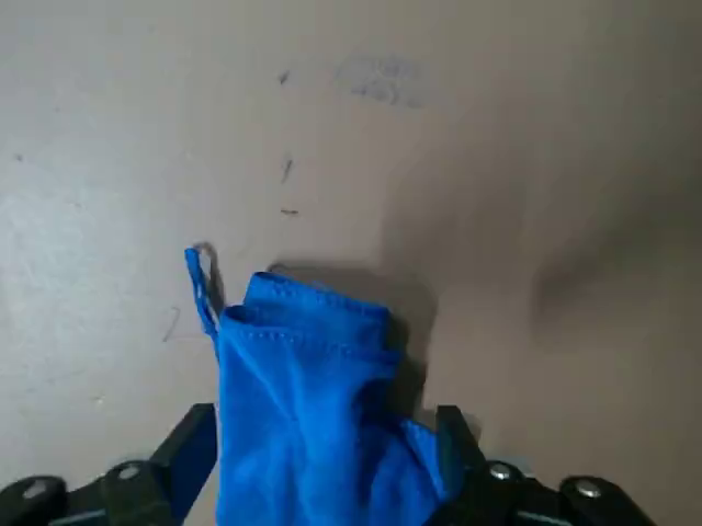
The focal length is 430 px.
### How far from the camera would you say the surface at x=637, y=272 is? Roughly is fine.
19 cm.

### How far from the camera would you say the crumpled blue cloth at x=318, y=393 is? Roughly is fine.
18 cm.

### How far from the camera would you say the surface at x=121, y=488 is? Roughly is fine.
9 cm.

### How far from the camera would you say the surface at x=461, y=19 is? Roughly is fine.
17 cm.

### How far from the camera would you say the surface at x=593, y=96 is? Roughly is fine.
17 cm.

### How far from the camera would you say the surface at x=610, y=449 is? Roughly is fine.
22 cm.

